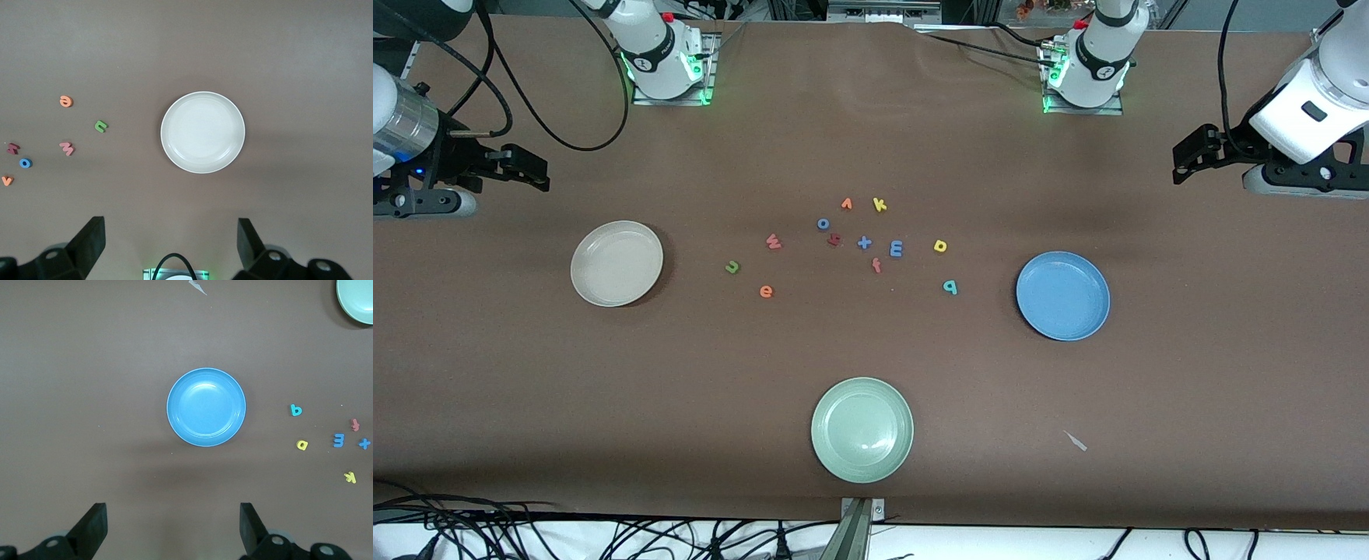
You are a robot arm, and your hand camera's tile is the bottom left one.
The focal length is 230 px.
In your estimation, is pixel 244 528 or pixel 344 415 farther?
pixel 344 415

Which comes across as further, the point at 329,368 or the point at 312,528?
the point at 312,528

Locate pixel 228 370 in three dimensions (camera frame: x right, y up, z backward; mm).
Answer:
(103, 131, -572)

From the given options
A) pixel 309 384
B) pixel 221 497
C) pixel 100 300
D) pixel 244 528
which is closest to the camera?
pixel 244 528

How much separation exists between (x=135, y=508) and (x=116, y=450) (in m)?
0.172

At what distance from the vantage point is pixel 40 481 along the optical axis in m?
0.616

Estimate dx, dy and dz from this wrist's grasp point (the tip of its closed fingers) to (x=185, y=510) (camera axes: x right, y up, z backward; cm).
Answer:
(0.3, -18.4, -46.6)

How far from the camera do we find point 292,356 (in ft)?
1.860

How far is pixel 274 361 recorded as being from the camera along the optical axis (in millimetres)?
569

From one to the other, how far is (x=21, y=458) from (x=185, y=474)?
44.9 centimetres

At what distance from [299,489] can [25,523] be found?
0.776 m

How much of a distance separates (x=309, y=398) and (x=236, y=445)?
8.87 inches

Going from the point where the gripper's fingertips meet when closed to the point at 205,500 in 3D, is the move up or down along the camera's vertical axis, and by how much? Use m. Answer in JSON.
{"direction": "down", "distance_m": 0.153}

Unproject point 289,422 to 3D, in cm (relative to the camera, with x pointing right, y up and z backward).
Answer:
(26.8, 0.1, -59.4)

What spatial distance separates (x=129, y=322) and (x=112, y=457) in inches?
13.77

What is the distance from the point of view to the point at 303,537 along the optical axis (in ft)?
2.110

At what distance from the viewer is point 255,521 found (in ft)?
0.402

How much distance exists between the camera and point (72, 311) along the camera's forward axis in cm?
54.8

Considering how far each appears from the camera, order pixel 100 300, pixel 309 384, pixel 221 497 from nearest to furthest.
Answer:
1. pixel 100 300
2. pixel 309 384
3. pixel 221 497

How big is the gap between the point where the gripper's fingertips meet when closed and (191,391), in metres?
0.431

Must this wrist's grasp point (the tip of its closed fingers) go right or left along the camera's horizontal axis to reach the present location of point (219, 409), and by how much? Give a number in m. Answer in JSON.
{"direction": "right", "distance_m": 0.090}

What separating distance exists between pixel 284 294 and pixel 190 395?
33.3 centimetres

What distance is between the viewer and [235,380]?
54.8cm

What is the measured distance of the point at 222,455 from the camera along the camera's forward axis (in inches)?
23.90

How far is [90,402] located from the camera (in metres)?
0.583

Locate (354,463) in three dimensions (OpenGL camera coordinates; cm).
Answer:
(45.3, -11.2, -61.1)
